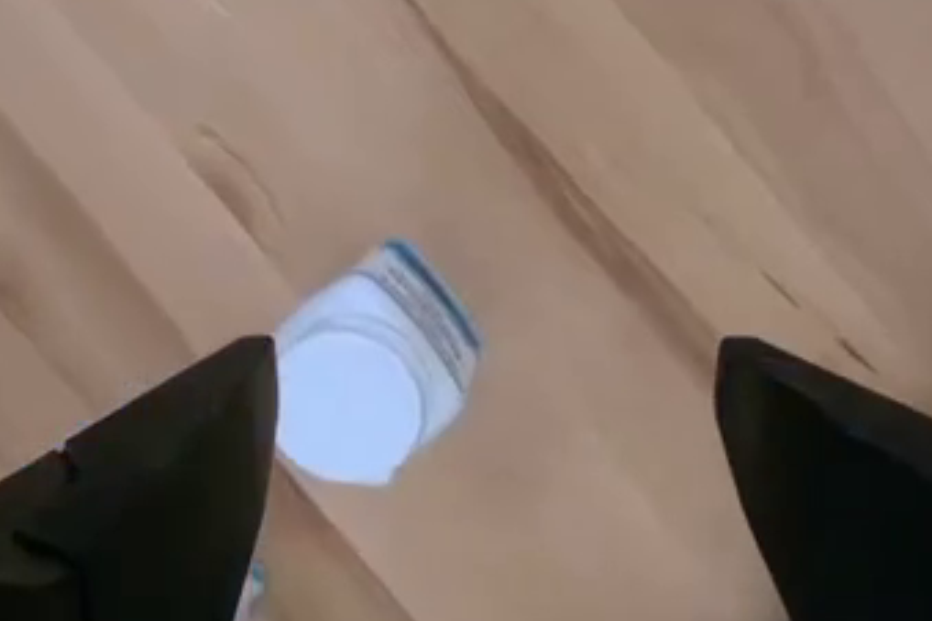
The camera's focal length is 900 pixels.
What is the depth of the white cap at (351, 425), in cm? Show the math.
Actual size ≈ 3.8 cm
Opposite edges: (351, 331), (351, 482)
Apparent size = 482 - 331 = 151 px
Distance = focal length × actual size / apparent size = 900 × 3.8 / 151 = 22.6 cm
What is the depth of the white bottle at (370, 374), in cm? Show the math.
Actual size ≈ 4.8 cm
Opposite edges: (305, 303), (431, 441)
Apparent size = √((431 - 305)² + (441 - 303)²) = 187 px
Distance = focal length × actual size / apparent size = 900 × 4.8 / 187 = 23.1 cm
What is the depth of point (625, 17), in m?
0.27
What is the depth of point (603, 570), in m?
0.30
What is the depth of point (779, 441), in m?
0.09
